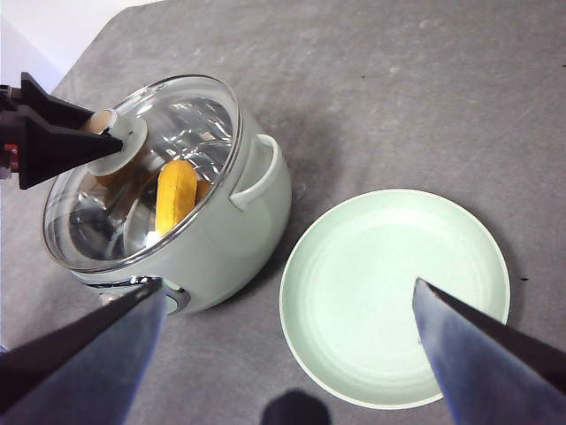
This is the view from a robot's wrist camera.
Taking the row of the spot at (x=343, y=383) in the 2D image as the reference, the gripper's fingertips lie above it.
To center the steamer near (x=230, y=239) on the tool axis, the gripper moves 5.5 cm to the left and 8.2 cm down.
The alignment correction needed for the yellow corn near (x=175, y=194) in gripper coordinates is 12.5 cm to the left and 6.8 cm down.
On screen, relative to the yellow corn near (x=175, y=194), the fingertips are lower.
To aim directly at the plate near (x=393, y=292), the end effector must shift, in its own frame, down.
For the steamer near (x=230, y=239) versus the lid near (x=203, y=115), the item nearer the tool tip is the steamer.
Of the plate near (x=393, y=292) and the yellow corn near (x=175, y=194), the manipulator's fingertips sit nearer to the plate.
